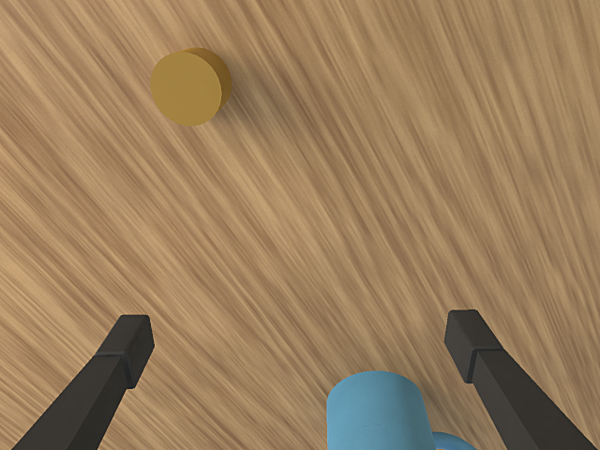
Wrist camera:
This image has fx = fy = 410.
**Question:** what is distance of pixel (277,253) to the camera
**Answer:** 23.3 centimeters.

**Question:** Straight-line distance, the cylinder located at (190,85) to pixel (496,142)?
**Answer:** 14.4 centimeters.

**Question:** What's the z-distance of the cylinder located at (190,85) from the camera?
**Answer:** 17.0 centimeters.

**Question:** Say the depth of pixel (496,142).
**Answer:** 19.9 centimeters.

**Question:** Between pixel (452,417) and pixel (193,157), which is at greater depth?
**Answer:** Pixel (452,417).

**Question:** Tell me how far into the scene pixel (76,104) sits, measured from the camera.
**Answer:** 19.9 centimeters.

**Question:** In three-dimensional space, how far apart are pixel (277,253) and pixel (240,171)?
**Answer:** 5.2 centimeters.

**Question:** I'd like the distance from the camera to pixel (578,42).
**Answer:** 17.8 centimeters.

